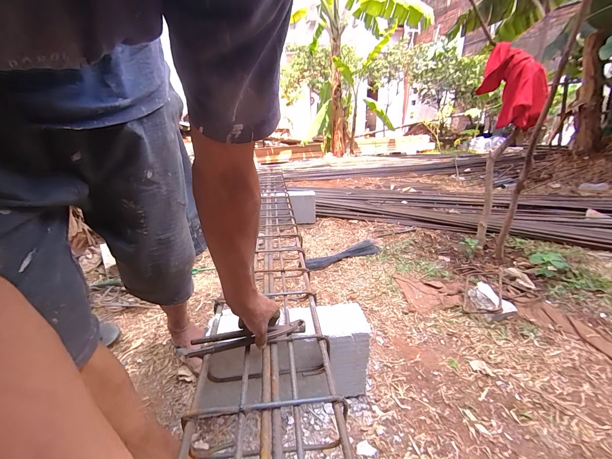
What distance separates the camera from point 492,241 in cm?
133.9

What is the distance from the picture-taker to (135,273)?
0.470 meters

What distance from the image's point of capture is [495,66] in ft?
3.599

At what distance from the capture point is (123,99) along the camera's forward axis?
1.160 ft

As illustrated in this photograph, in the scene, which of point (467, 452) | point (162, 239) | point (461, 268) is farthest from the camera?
point (461, 268)

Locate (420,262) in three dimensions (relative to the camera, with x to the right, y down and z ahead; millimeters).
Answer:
(515, 150, 1195)

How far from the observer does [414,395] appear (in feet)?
2.070

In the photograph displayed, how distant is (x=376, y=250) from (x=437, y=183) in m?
1.440

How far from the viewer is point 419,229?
151.1cm

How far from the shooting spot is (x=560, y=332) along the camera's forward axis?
76.9 centimetres

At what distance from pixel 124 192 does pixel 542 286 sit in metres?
1.283

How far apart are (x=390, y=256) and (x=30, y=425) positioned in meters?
1.244

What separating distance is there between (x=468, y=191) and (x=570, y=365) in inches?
71.28

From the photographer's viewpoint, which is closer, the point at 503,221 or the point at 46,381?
the point at 46,381

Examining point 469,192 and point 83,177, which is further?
point 469,192

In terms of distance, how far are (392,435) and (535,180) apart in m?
2.528

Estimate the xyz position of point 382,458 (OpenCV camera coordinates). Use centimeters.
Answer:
(14.8, 44.5, 51.5)

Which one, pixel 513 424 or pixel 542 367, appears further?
pixel 542 367

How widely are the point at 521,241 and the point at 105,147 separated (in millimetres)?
1604

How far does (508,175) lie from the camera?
2319mm

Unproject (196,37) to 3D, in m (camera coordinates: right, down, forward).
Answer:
(-0.073, -0.128, 0.177)

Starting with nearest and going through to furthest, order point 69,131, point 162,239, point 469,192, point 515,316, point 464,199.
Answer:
point 69,131, point 162,239, point 515,316, point 464,199, point 469,192

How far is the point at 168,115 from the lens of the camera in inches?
16.45
